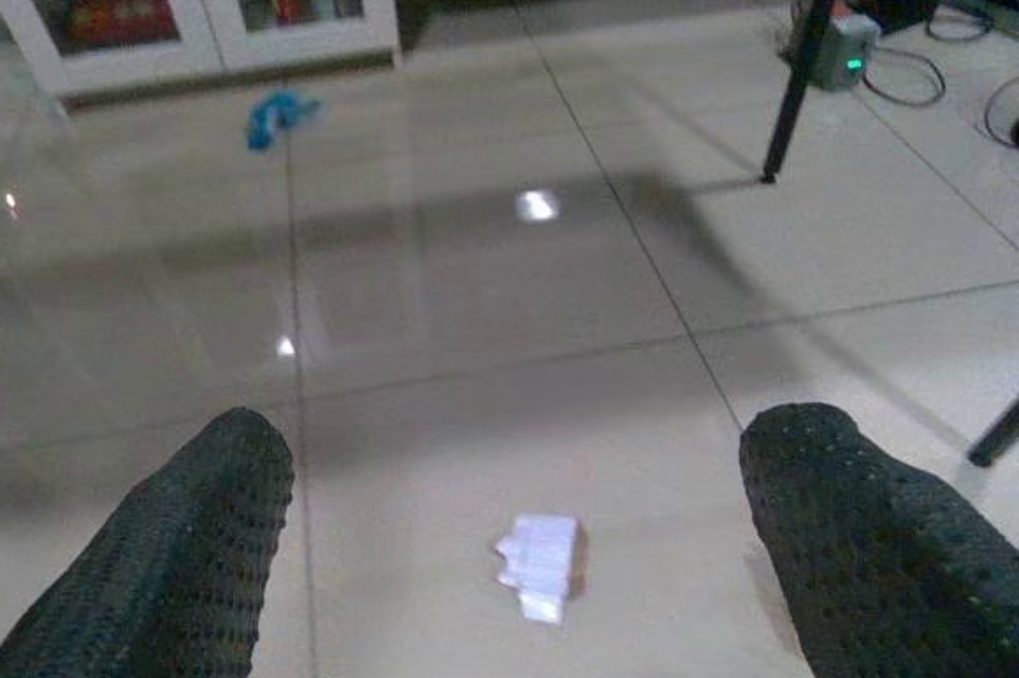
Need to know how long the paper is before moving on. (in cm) 11.4 cm.
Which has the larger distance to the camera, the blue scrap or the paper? The blue scrap.
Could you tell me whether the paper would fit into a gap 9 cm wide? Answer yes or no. Yes.
